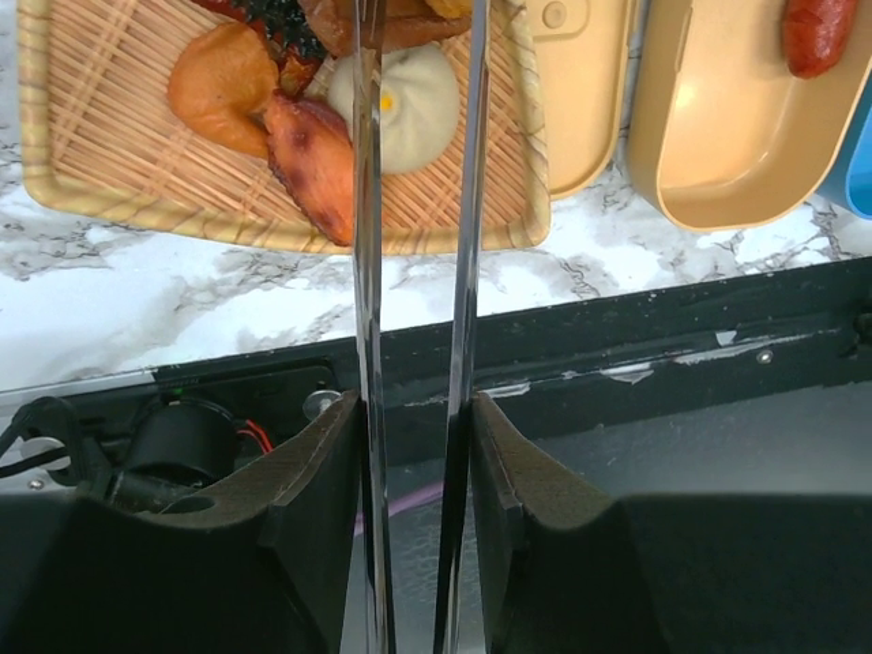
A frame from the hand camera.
Prompt: Robot self-check: advance 0.1 metres in gripper direction; still short of the food at (815, 27)? True or false?
Response: True.

Prompt: How much lateral travel brings the tool tip in line with the food at (815, 27), in m? Number only. Count right as positive.
Response: +0.187

Prompt: how far is the hand from the woven tray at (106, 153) at the finger tips
Give it in m. Number only.
Response: 0.190

